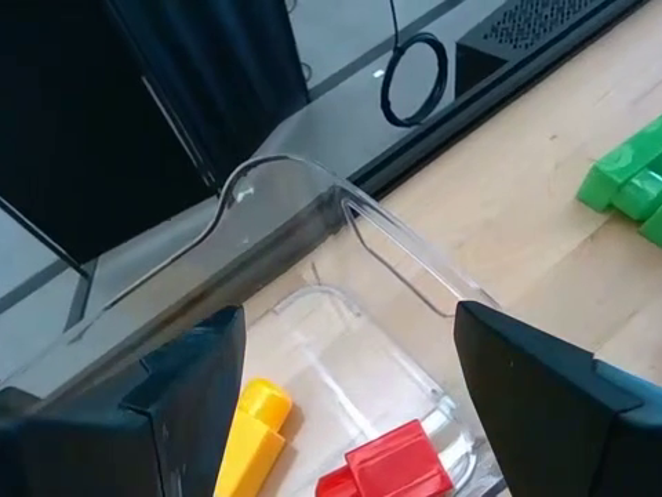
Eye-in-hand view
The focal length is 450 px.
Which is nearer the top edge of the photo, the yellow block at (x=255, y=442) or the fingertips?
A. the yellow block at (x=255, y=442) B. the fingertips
B
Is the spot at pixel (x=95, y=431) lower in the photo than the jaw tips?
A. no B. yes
B
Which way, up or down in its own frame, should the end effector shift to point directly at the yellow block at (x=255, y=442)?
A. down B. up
A
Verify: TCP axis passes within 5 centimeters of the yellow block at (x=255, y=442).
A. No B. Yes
A
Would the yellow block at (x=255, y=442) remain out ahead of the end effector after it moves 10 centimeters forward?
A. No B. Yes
A
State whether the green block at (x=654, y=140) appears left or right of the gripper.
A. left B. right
B
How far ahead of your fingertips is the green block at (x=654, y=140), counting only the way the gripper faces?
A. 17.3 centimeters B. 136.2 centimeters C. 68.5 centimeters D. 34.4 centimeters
A
